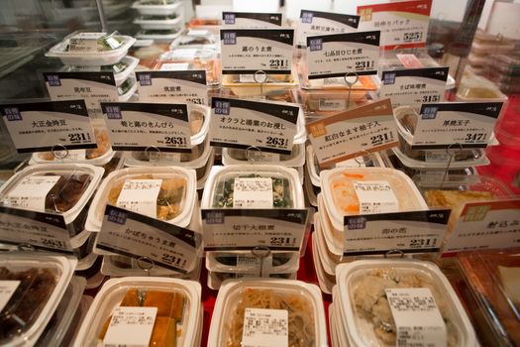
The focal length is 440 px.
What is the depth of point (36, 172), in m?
0.58
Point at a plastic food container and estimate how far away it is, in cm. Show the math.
Location: (166, 196)
Edge pixels: (94, 198), (194, 190)
Span in pixels = sqrt((194 - 94)^2 + (198 - 190)^2) = 100 px
Physical span ≈ 12.2 cm
Depth = focal length * physical span / span in pixels = 440 * 12.2 / 100 = 53.7 cm
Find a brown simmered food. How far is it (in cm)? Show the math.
Location: (163, 196)
Edge pixels: (110, 190), (181, 198)
Span in pixels = sqrt((181 - 110)^2 + (198 - 190)^2) = 71 px
Physical span ≈ 8.6 cm
Depth = focal length * physical span / span in pixels = 440 * 8.6 / 71 = 53.3 cm
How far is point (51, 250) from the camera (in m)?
0.50
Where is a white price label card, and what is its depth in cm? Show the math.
Location: (254, 228)
Edge pixels: (202, 229), (306, 228)
Span in pixels = sqrt((306 - 202)^2 + (229 - 228)^2) = 104 px
Physical span ≈ 10.9 cm
Depth = focal length * physical span / span in pixels = 440 * 10.9 / 104 = 46.1 cm
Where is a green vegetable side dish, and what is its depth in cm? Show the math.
Location: (276, 192)
Edge pixels: (215, 194), (289, 191)
Span in pixels = sqrt((289 - 215)^2 + (194 - 191)^2) = 74 px
Physical span ≈ 9.1 cm
Depth = focal length * physical span / span in pixels = 440 * 9.1 / 74 = 54.1 cm
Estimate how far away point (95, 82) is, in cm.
63.3
